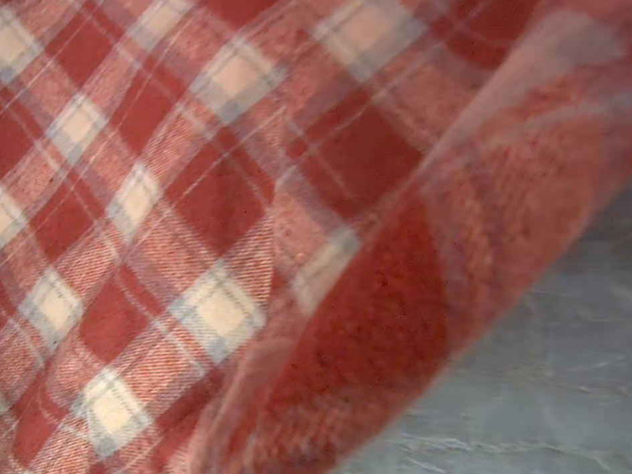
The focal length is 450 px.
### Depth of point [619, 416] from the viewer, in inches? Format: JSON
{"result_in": 8.8}

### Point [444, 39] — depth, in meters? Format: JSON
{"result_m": 0.271}

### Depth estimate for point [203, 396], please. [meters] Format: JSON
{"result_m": 0.238}

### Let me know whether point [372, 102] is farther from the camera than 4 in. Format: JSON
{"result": true}

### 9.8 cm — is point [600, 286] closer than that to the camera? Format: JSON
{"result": false}

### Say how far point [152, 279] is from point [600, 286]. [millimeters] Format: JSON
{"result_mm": 218}

